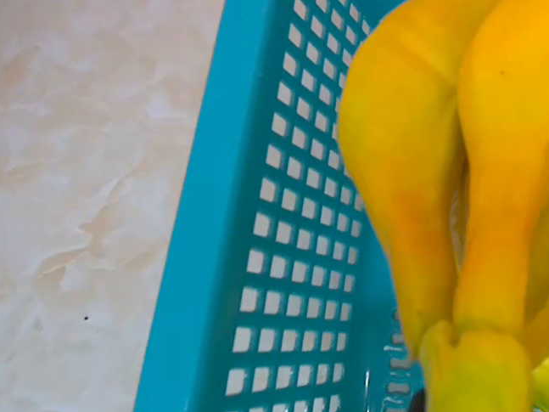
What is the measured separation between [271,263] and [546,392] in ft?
0.318

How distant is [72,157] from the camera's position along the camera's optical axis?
32.9 cm

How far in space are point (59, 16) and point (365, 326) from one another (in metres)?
0.231

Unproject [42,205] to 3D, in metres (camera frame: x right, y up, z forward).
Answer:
(-0.104, 0.004, 0.327)

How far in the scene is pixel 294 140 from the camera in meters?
0.218

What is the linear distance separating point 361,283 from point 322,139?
0.216 ft

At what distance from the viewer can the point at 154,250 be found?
1.003 feet

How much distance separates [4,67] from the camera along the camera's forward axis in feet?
1.157

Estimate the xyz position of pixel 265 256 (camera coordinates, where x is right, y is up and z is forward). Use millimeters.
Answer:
(-1, -14, 200)

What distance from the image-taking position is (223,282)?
0.180m

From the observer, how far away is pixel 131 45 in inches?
13.21

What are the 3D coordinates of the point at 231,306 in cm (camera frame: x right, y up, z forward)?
(-1.0, -2.6, 18.5)

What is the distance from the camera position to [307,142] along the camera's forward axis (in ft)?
0.721

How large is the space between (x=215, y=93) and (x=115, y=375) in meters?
0.152

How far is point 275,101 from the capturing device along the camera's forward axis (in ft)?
0.657

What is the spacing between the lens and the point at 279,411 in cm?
21.9
